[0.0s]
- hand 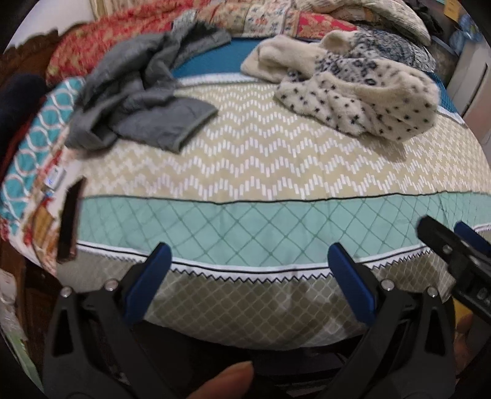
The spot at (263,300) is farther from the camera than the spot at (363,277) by 12.3 cm.
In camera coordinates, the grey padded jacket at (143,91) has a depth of 32.4 cm.
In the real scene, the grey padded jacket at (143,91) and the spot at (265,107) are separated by 27.0 cm, point to point.
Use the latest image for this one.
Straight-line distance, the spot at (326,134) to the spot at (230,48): 46.3 cm.
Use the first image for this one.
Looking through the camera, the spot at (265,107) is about 34.5 cm away.
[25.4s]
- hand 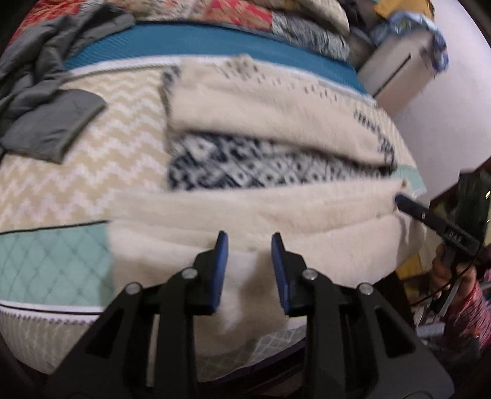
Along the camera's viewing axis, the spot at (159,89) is 23.2 cm out.
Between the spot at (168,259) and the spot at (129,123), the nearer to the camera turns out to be the spot at (168,259).
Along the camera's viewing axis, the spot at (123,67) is 23.0 cm out.
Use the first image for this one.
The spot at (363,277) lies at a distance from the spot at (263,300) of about 15.4 cm.
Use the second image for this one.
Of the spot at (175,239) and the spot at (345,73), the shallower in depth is the spot at (175,239).
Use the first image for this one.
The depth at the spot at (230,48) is 48.6 cm.
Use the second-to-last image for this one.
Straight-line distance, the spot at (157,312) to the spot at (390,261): 32.2 cm.
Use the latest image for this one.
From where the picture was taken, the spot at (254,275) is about 12.2 cm away.
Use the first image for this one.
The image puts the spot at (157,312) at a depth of 19.0 cm.
